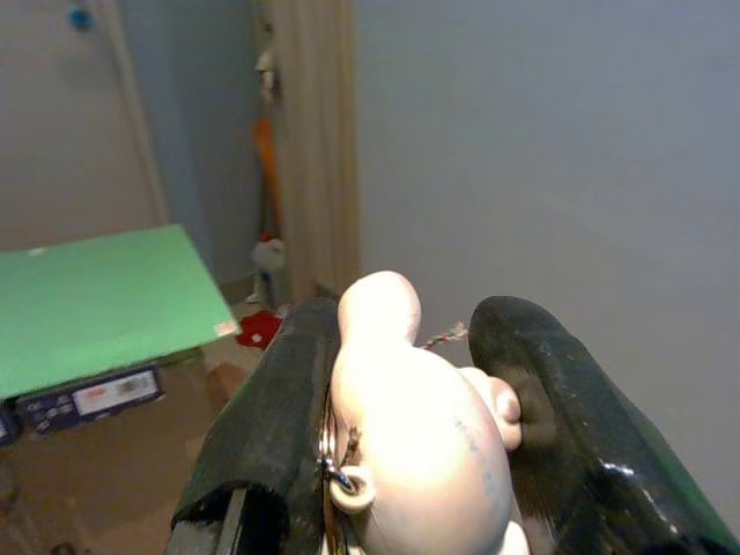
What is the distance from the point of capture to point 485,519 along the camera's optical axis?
0.059 m

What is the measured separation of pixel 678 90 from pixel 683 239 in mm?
137

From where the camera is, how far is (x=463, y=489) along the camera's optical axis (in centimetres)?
5.8

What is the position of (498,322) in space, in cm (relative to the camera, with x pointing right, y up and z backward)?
(2.3, -0.8, -8.8)

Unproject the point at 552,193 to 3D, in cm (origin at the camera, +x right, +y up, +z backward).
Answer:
(20.1, 9.4, -53.4)

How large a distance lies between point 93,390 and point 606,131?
601 mm

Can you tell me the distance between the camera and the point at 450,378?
68mm

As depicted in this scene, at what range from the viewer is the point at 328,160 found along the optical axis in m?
1.038

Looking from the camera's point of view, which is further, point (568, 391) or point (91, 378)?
point (91, 378)

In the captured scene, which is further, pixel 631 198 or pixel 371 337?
pixel 631 198

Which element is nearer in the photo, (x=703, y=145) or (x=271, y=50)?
(x=703, y=145)

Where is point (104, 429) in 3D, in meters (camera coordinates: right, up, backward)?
(-0.339, -0.192, -0.588)

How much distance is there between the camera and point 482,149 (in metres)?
0.584

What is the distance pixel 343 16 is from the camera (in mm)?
869

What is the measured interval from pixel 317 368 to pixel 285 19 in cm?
109.2

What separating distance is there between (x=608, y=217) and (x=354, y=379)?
1.645ft

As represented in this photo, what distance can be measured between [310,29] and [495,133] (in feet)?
1.866

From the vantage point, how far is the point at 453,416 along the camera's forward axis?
62mm

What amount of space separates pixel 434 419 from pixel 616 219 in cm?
49.9

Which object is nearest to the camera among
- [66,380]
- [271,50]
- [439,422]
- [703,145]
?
[439,422]

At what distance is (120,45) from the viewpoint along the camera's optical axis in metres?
1.152

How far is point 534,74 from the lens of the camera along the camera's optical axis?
0.503 meters

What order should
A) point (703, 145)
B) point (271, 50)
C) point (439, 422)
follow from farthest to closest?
point (271, 50) > point (703, 145) > point (439, 422)
